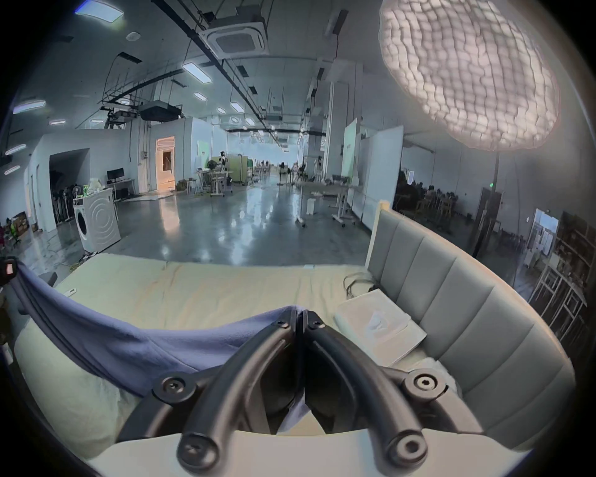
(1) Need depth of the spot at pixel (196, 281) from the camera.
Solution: Around 0.77 meters.
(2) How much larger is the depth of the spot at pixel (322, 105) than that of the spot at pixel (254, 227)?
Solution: It's 2.61 meters deeper.
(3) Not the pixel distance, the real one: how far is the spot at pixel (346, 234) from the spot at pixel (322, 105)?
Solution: That's roughly 5.65 meters.
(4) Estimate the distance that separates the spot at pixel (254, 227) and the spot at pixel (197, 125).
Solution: Straight line: 5.60 meters.
